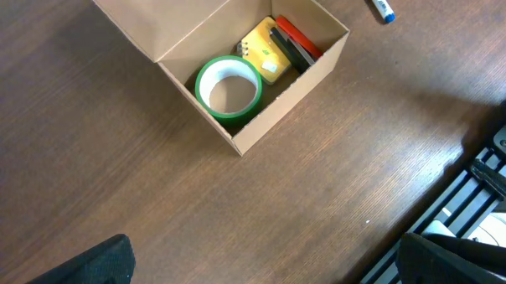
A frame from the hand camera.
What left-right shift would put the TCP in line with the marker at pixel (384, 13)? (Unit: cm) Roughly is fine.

Right by 18 centimetres.

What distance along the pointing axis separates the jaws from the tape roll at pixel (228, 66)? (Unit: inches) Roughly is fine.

About 13 inches.

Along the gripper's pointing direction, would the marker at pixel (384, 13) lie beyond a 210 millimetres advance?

Yes.

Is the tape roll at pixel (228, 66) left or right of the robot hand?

Left.

